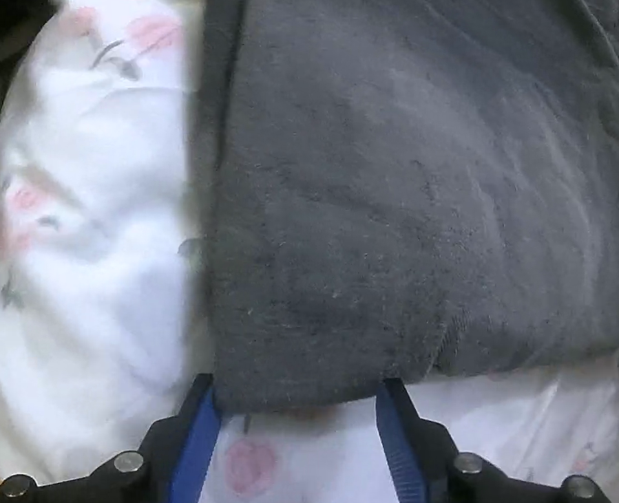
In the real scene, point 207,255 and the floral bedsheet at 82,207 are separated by 7.6 cm, point to point.
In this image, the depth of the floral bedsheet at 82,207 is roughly 15.3 cm.
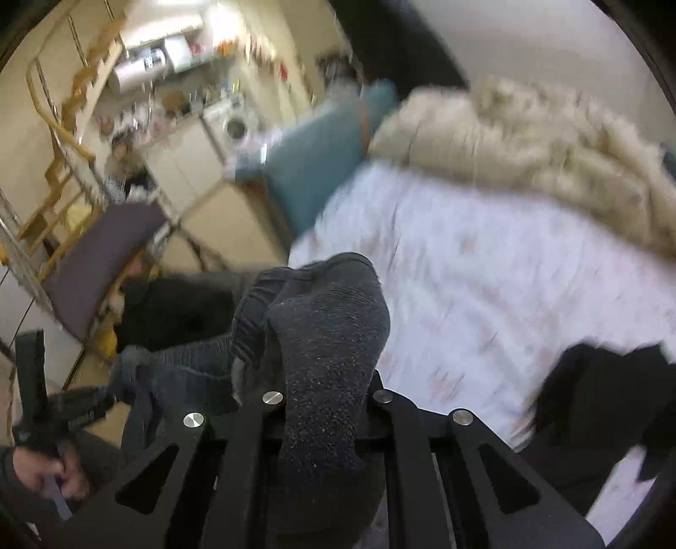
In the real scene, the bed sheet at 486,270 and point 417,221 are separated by 17.1 cm, point to point.
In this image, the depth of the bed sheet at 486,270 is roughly 36.8 cm.
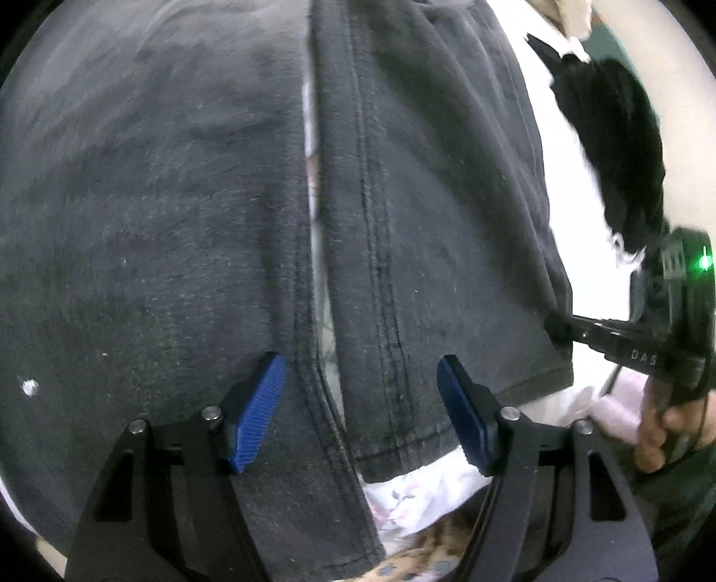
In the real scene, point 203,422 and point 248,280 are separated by 6.5 cm, point to point.
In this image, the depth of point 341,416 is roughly 12.2 cm.
